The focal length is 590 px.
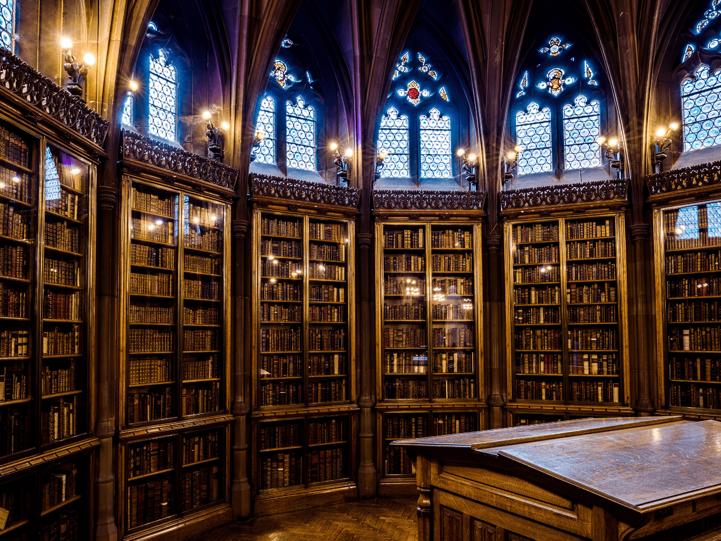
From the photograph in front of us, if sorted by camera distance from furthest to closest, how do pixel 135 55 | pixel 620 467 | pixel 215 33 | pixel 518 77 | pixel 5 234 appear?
pixel 518 77 → pixel 215 33 → pixel 135 55 → pixel 5 234 → pixel 620 467

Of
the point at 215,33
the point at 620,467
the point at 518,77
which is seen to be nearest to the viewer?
the point at 620,467

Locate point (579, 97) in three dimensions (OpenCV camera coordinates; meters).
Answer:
(3.09, -2.45, 8.60)

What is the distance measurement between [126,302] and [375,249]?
3383mm

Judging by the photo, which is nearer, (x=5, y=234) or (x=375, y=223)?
(x=5, y=234)

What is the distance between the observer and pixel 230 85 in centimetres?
681

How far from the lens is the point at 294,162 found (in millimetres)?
8055

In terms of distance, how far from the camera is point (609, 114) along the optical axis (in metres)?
8.34

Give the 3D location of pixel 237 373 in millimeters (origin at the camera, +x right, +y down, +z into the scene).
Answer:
(-1396, 1169, 6662)

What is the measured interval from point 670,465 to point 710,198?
191 inches

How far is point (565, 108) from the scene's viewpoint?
866 cm

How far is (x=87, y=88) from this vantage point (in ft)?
17.5

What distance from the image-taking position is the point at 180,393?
6.02 metres

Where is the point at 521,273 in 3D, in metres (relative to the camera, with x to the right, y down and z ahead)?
(2.13, 0.04, 8.01)

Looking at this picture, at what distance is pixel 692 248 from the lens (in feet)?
23.9

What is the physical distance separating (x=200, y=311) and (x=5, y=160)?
261 cm

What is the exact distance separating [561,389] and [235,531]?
439cm

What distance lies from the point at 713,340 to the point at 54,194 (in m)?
7.18

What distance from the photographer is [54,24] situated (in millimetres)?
5266

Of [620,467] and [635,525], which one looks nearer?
[635,525]

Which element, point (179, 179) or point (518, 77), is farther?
point (518, 77)

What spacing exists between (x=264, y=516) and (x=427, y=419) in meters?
2.42

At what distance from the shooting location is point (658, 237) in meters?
7.50
